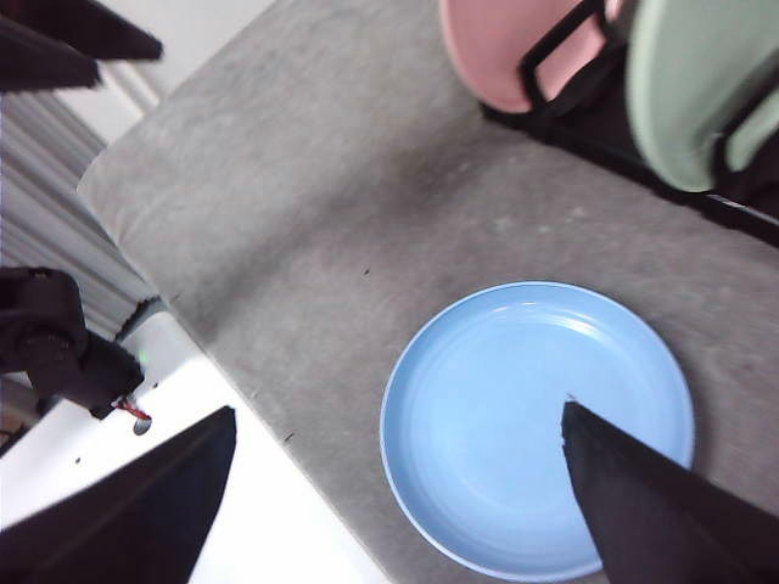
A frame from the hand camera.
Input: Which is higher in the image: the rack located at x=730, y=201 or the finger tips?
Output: the rack located at x=730, y=201
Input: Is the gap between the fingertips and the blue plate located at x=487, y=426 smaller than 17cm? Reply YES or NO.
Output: NO
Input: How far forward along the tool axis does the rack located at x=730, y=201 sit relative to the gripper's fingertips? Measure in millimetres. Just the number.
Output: 281
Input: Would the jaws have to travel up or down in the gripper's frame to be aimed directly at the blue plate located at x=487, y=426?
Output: down
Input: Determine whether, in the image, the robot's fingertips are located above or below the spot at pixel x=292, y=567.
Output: above
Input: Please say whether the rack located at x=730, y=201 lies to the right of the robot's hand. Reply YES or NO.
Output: YES
